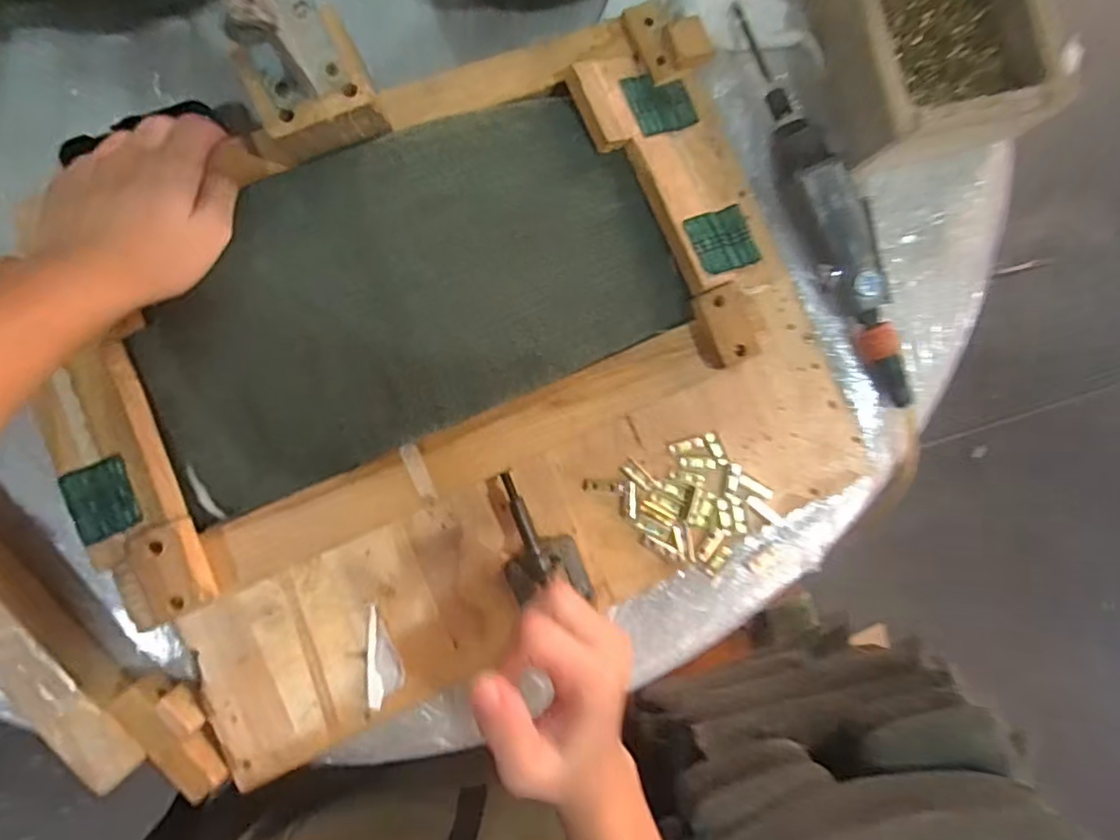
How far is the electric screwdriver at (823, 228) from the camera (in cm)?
51.9
